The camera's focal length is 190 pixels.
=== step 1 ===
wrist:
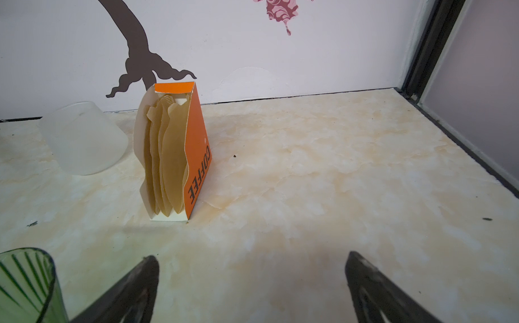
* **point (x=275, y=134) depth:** 32.7 cm
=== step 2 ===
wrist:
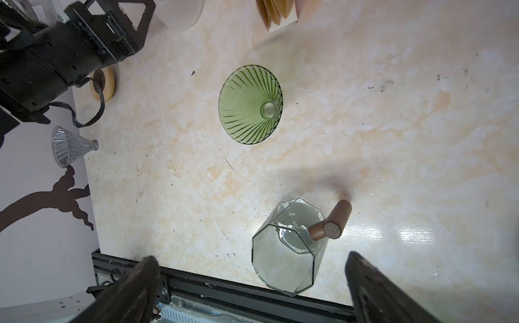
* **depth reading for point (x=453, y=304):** 24.9 cm
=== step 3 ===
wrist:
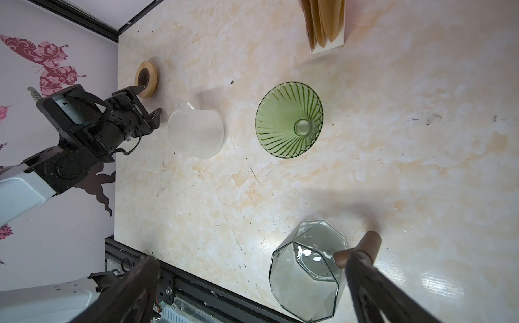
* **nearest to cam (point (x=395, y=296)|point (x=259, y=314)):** point (x=395, y=296)
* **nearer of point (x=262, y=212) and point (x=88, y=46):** point (x=262, y=212)
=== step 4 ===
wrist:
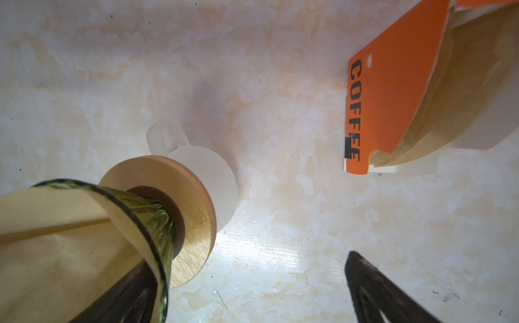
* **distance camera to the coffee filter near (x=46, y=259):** 10.0 cm
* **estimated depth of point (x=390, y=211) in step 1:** 21.1 cm
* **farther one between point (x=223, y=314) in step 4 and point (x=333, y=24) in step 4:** point (x=223, y=314) in step 4
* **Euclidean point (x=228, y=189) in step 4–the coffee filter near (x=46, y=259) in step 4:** 15.6 cm
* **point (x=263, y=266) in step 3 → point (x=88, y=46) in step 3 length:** 88.8 cm
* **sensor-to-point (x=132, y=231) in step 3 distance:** 59.6 cm
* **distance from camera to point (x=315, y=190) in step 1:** 23.8 cm
